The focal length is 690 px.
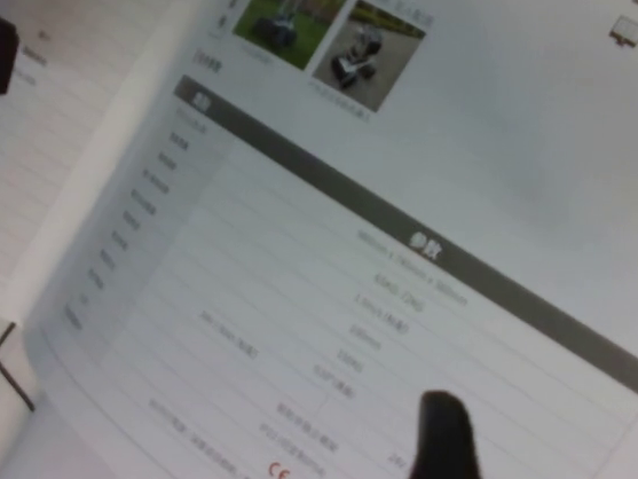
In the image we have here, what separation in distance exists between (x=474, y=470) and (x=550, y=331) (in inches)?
4.19

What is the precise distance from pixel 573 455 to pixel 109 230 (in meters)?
0.17

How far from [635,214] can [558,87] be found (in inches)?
1.64

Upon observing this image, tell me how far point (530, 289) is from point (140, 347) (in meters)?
0.13

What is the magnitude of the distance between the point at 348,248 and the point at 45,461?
13.6cm

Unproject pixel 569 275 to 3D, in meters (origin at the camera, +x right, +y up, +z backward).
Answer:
(0.068, -0.010, -0.188)

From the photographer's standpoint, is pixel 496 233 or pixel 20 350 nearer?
pixel 496 233

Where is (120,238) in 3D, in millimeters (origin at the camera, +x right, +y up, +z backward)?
(-69, 0, -244)

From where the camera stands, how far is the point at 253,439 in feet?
0.69

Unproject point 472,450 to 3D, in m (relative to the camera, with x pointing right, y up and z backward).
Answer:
(0.021, -0.029, -0.095)

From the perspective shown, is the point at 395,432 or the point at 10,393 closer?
the point at 395,432

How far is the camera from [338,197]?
0.699ft

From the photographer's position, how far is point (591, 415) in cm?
18.1

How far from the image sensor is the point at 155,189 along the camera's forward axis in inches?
9.47

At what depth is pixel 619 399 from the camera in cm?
17.9

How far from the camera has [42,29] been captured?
10.23 inches

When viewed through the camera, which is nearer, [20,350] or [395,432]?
[395,432]

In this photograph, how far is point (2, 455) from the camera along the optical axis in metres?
0.27

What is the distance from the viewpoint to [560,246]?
0.19 metres

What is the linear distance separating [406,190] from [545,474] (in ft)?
0.29

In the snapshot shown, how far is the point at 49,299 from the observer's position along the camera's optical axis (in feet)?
0.85
